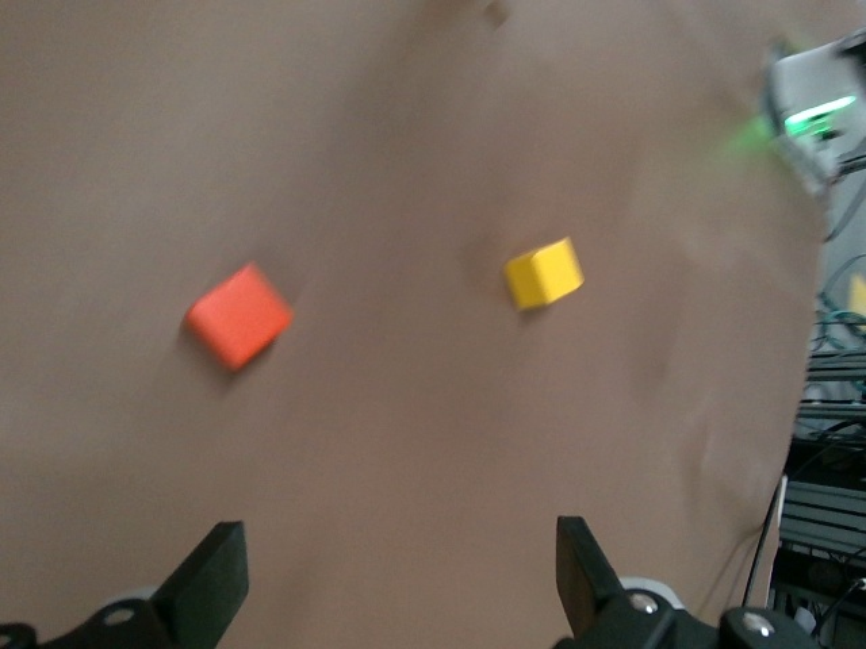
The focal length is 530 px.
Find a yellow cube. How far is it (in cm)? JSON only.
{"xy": [545, 273], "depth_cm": 51.4}
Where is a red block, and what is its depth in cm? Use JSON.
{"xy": [241, 317], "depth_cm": 36.6}
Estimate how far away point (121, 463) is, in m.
0.36
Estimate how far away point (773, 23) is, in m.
0.92
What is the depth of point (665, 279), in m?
0.69
